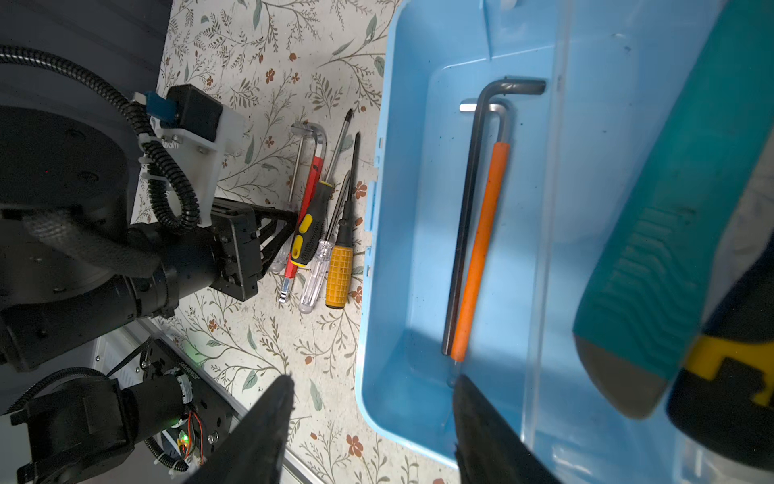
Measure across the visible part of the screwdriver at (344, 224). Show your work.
Actual size ≈ 16.1 cm
Opposite edges: (335, 308), (355, 134)
Size in the image = √((355 - 335)² + (308 - 134)²) = 175 px
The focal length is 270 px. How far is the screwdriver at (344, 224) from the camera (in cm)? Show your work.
Distance = focal length · actual size / size in the image = 270 · 16.1 / 175 = 24.8 cm
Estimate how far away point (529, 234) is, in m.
0.199
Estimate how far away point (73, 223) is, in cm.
10.9
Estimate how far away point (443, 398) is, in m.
0.199
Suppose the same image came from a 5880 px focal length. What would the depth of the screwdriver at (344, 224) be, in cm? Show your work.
Distance = focal length · actual size / size in the image = 5880 · 16.1 / 175 = 541.0 cm
